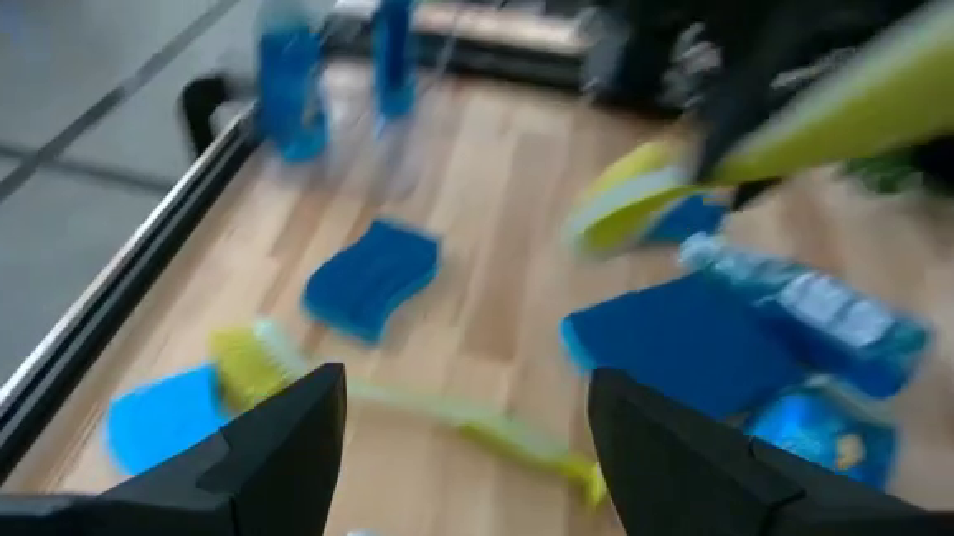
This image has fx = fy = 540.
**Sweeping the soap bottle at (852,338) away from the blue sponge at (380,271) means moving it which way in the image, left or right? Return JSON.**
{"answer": "right"}

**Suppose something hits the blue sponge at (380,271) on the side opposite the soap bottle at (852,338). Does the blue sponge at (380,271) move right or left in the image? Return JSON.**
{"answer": "right"}

